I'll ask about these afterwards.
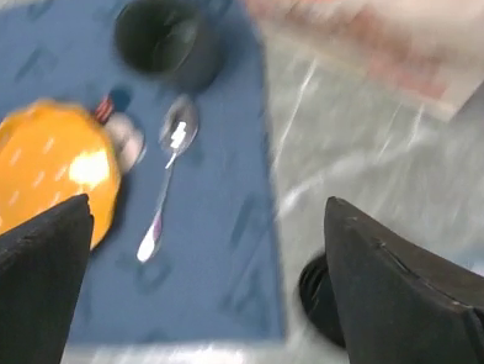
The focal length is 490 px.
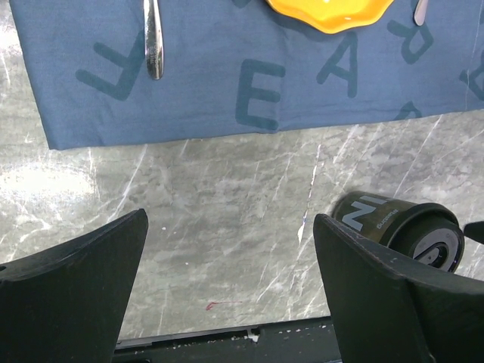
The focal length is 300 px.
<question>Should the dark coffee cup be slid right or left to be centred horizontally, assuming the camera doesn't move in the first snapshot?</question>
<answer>right</answer>
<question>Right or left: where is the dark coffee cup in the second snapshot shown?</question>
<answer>right</answer>
